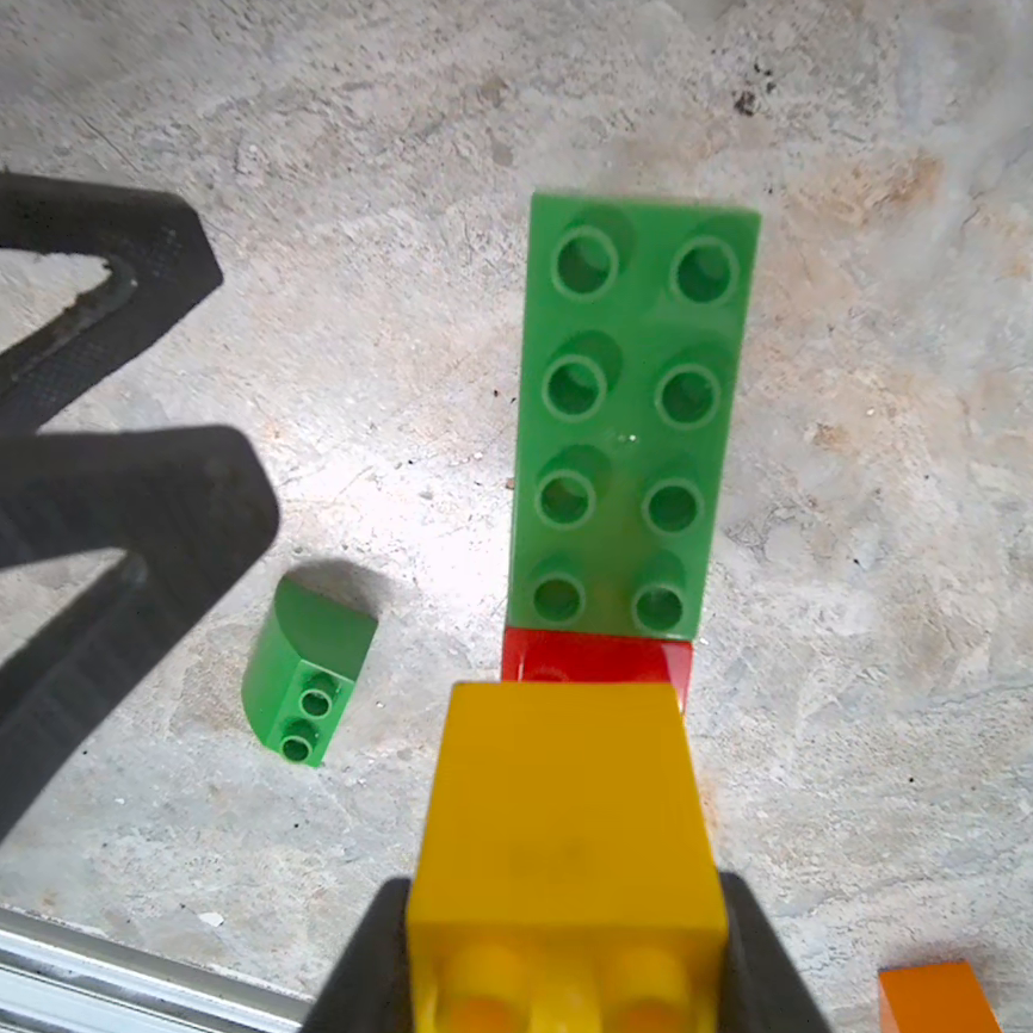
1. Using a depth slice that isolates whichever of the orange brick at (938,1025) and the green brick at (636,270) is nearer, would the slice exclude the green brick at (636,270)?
no
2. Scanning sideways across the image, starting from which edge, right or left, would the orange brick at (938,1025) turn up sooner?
right
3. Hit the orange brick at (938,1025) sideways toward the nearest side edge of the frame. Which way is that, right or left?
right
